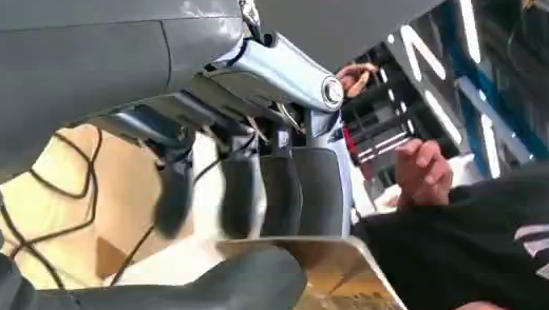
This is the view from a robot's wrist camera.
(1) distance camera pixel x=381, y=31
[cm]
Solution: It's roughly 49.3 cm from the lens.
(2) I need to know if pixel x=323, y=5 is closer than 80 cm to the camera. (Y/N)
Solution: Y
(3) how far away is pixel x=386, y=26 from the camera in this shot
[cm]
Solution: About 49.2 cm from the camera.
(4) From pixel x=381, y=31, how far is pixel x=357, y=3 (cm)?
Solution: Looks like 5.6 cm.
